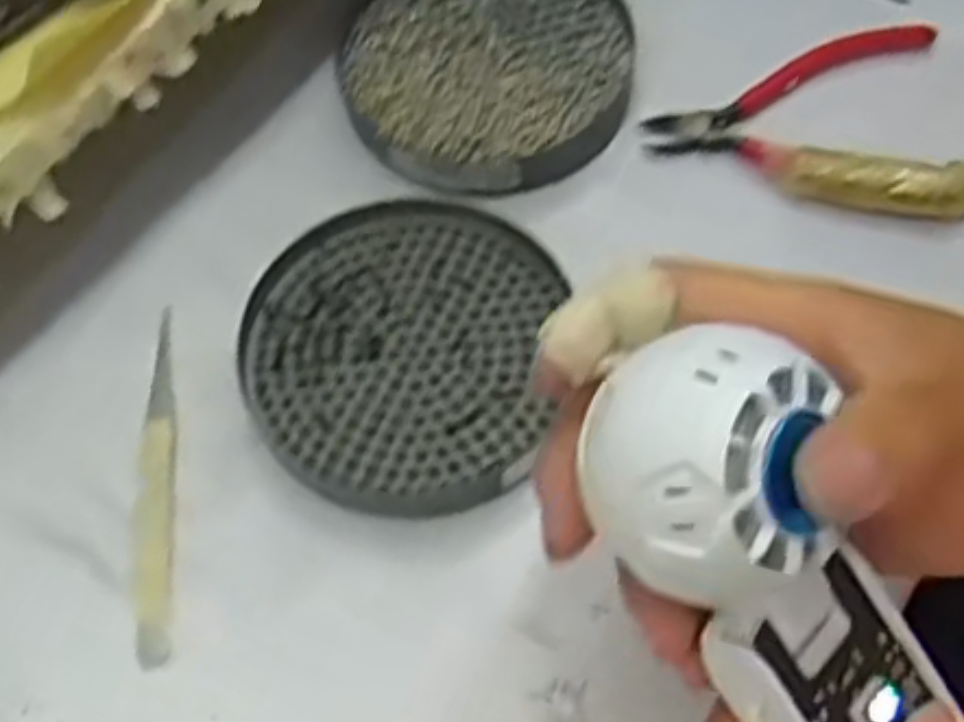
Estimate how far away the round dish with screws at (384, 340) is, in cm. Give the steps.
Edges: (249, 295), (569, 295)
True size across the line of sight ~ 11.0 cm
Size in the image = 569 - 249 = 320 px
Focal length ~ 1250 px
Distance from the camera = focal length * true size / size in the image = 1250 * 11.0 / 320 = 43.0 cm
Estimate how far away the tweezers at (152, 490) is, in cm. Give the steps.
Edges: (161, 316), (152, 670)
True size across the line of sight ~ 11.8 cm
Size in the image = sqrt((161 - 152)**2 + (670 - 316)**2) = 354 px
Distance from the camera = focal length * true size / size in the image = 1250 * 11.8 / 354 = 41.7 cm
